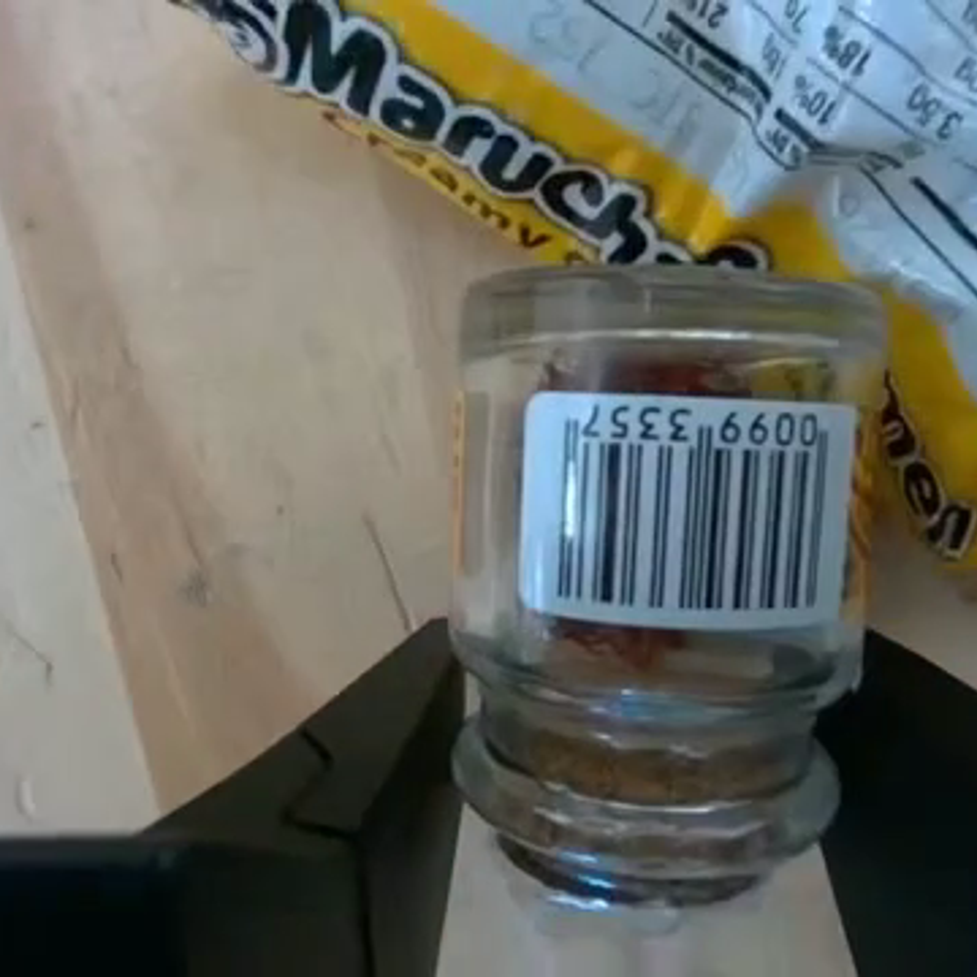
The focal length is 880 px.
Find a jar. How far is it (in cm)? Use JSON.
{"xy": [671, 394], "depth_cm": 7.1}
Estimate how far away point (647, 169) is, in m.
0.079
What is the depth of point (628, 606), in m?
0.073
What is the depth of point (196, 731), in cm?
11.4
